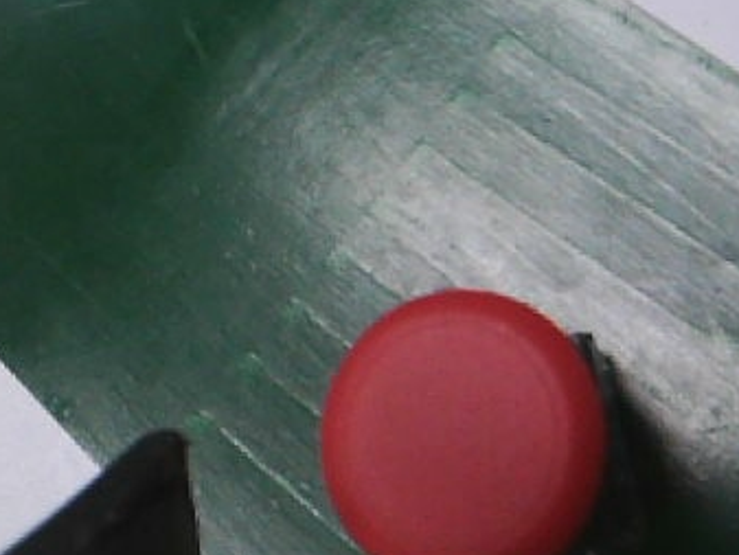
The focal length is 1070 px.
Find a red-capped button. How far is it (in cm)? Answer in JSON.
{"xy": [463, 409], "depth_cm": 13.2}
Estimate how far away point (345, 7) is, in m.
0.235
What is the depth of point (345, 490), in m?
0.135
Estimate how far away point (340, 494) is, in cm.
13.5
